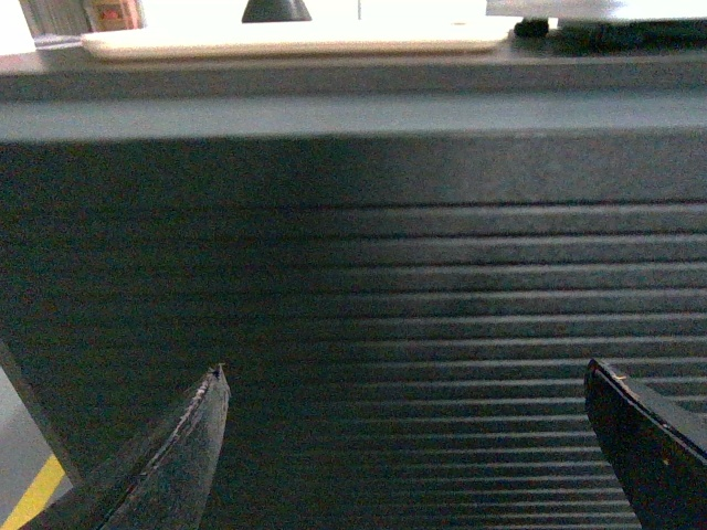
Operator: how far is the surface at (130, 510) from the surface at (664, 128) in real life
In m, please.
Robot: About 0.320 m.
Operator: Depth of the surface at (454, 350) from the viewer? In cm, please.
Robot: About 35.0 cm.
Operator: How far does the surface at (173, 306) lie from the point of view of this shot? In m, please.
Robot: About 0.334 m.
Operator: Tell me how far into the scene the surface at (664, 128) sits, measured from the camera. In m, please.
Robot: About 0.266 m.
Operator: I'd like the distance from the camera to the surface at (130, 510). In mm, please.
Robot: About 65 mm.
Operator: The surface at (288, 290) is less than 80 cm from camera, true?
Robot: Yes.
